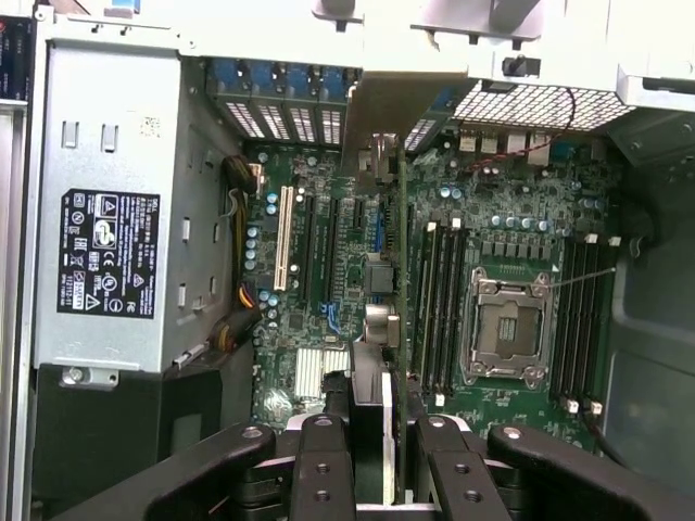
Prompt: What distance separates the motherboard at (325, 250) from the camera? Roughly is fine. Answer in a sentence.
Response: In this image, the depth of the motherboard at (325, 250) is roughly 0.36m.

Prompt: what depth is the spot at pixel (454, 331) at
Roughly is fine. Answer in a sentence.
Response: The photo places the spot at pixel (454, 331) at a depth of 0.37m.

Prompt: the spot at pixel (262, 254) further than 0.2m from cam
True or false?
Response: True

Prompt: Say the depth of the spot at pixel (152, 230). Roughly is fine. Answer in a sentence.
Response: The range from the camera to the spot at pixel (152, 230) is 0.22m.

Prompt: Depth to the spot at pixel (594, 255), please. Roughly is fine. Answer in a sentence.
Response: The spot at pixel (594, 255) appears at a camera distance of 0.36m.

